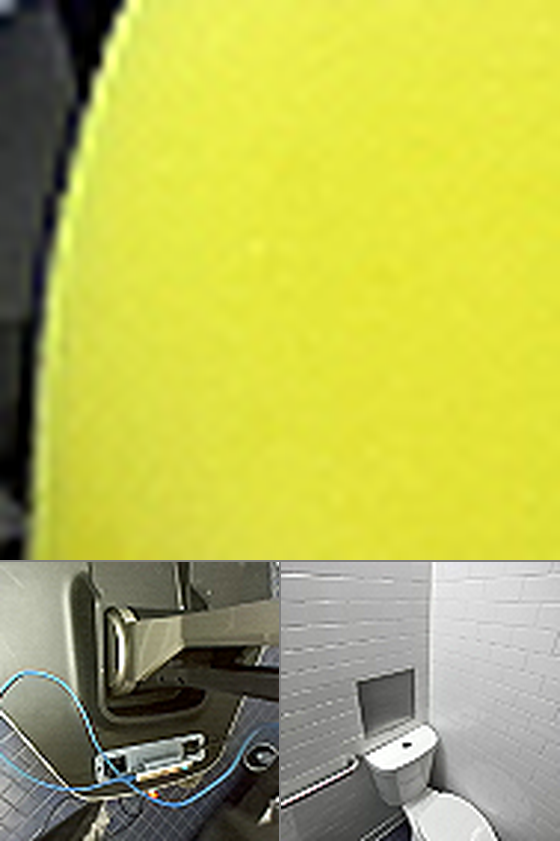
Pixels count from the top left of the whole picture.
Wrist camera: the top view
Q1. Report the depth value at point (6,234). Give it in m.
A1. 0.633 metres

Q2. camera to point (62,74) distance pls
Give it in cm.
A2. 61.1 centimetres

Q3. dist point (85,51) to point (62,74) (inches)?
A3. 0.9 inches

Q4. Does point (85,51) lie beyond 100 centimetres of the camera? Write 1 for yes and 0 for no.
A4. 0

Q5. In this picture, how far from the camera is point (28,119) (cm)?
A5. 62.4 centimetres

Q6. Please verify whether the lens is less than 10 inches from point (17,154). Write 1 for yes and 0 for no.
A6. 0

